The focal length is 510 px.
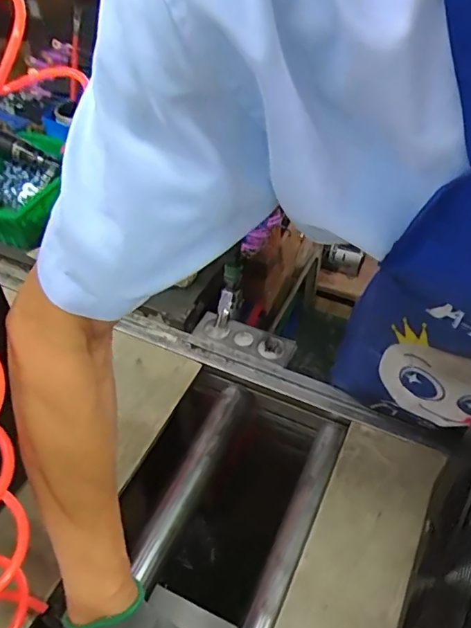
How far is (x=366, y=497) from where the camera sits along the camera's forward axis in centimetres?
60.0

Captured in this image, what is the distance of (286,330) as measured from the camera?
175.4 cm

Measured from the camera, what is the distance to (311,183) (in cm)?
26.3

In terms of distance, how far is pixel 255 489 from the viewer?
44.48 inches

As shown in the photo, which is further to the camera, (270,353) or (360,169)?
(270,353)

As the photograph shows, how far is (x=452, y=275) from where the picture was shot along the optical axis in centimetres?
30.3

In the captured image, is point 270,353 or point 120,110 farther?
point 270,353

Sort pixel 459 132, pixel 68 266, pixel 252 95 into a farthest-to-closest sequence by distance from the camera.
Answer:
pixel 68 266
pixel 252 95
pixel 459 132

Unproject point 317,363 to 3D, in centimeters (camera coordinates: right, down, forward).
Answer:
(28.4, 17.1, 176.1)

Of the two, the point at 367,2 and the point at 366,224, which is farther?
the point at 366,224

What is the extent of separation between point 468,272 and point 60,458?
299 mm

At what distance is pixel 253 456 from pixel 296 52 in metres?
1.011

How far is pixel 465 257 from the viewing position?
0.924 feet

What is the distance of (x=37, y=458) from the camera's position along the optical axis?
0.365 meters

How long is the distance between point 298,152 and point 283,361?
1.754 feet

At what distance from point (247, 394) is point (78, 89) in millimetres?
817

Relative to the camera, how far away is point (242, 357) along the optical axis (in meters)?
0.751

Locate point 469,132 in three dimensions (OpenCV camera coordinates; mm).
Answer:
(98, -76, 217)

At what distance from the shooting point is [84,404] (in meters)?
0.362

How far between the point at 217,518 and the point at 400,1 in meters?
1.034

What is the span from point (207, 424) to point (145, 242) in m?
0.432

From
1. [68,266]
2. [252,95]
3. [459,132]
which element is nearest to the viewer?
[459,132]

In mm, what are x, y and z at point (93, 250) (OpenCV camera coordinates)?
(-83, -36, 300)
